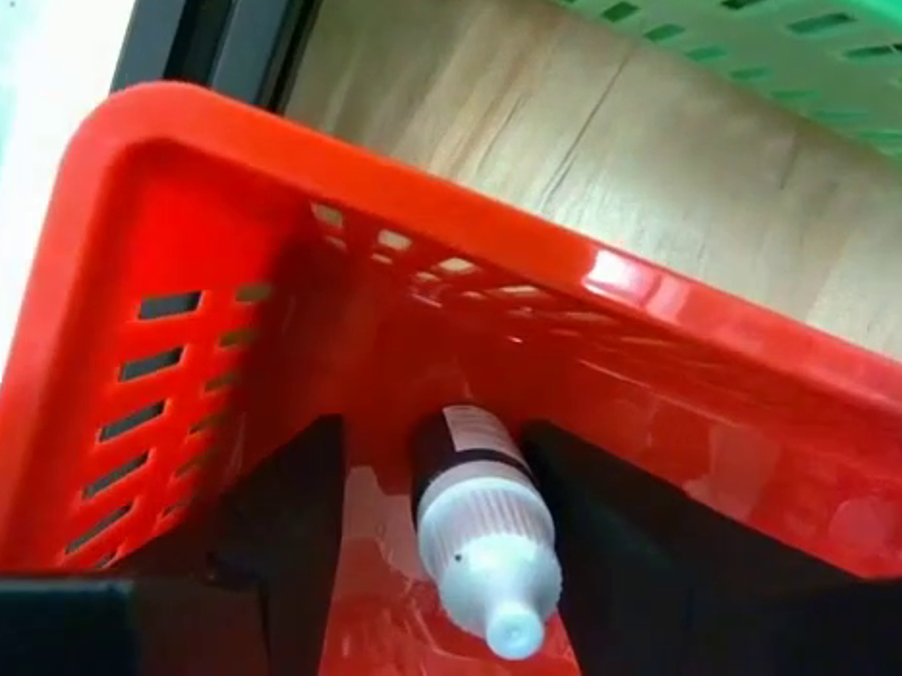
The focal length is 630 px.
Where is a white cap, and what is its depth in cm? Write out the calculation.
Pixel: (483, 532)
Endpoints: (432, 575), (552, 556)
Apparent size = √((552 − 432)² + (575 − 556)²) = 121 px
Physical size ≈ 1.4 cm
Distance = focal length × physical size ÷ apparent size = 630 × 1.4 ÷ 121 = 7.3 cm
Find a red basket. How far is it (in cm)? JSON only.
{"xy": [221, 196], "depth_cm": 6.6}
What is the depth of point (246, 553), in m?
0.062
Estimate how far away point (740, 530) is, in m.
0.068
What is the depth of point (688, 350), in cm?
6.3
